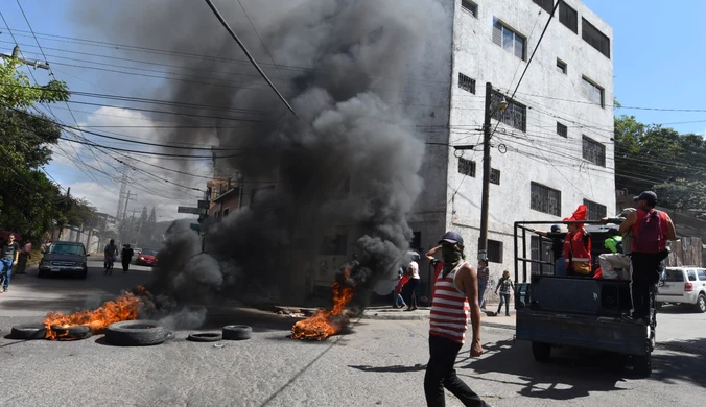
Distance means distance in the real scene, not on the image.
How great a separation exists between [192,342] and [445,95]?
12186 millimetres

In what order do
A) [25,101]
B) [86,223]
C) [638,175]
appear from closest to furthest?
[25,101], [638,175], [86,223]

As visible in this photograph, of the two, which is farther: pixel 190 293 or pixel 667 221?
pixel 190 293

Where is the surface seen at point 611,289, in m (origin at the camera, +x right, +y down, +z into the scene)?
(3.57, 1.19, 5.99)

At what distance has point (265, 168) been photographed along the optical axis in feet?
41.2

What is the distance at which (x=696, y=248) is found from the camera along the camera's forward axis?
24.9m

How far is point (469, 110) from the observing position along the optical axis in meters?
16.1

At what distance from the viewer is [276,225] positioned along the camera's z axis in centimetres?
1077

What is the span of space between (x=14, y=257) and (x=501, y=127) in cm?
1664

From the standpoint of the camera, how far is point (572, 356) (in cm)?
693

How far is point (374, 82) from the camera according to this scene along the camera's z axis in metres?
12.8

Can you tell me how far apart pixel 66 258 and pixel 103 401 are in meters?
14.8

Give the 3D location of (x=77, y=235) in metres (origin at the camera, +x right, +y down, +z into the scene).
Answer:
(-31.61, 3.66, 49.84)

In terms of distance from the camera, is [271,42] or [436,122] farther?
[436,122]

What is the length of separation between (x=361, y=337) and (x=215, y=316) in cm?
359

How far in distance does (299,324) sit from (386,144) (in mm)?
5609

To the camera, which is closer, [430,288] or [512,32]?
[430,288]

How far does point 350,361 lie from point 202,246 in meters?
6.16

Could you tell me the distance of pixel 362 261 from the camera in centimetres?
952

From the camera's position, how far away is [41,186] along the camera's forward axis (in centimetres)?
2061

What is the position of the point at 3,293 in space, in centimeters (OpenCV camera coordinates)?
(-900, 233, 1118)

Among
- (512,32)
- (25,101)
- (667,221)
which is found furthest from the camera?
(512,32)

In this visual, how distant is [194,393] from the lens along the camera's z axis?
431 centimetres
